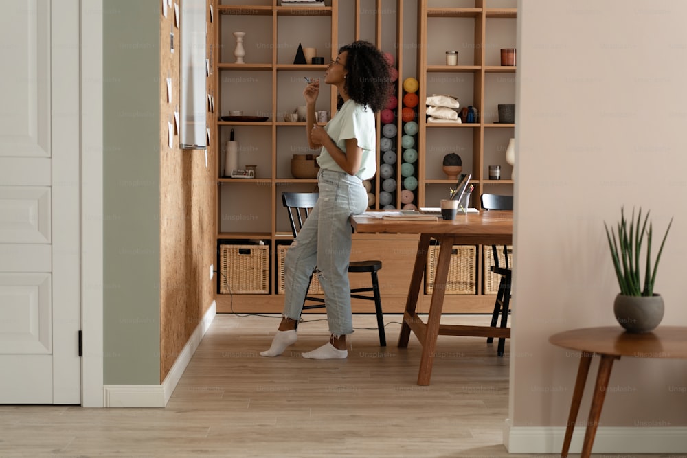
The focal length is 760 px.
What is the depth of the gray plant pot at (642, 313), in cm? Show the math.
Endpoints: (613, 312), (664, 312)
Real size ≈ 15.8 cm
Size in the image = 664 − 613 = 51 px
Distance = focal length × real size ÷ size in the image = 760 × 15.8 ÷ 51 = 235.5 cm
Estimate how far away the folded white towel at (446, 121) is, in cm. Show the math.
Endpoints: (426, 119), (461, 120)
Real size ≈ 23.7 cm
Size in the image = √((461 − 426)² + (120 − 119)²) = 35 px
Distance = focal length × real size ÷ size in the image = 760 × 23.7 ÷ 35 = 514.6 cm
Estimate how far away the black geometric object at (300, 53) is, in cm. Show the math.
Endpoints: (299, 42), (300, 64)
Real size ≈ 14.8 cm
Size in the image = √((300 − 299)² + (64 − 42)²) = 22 px
Distance = focal length × real size ÷ size in the image = 760 × 14.8 ÷ 22 = 511.3 cm
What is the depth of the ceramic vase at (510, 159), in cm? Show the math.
Endpoints: (512, 137), (511, 180)
Real size ≈ 29.0 cm
Size in the image = √((512 − 511)² + (180 − 137)²) = 43 px
Distance = focal length × real size ÷ size in the image = 760 × 29.0 ÷ 43 = 512.6 cm
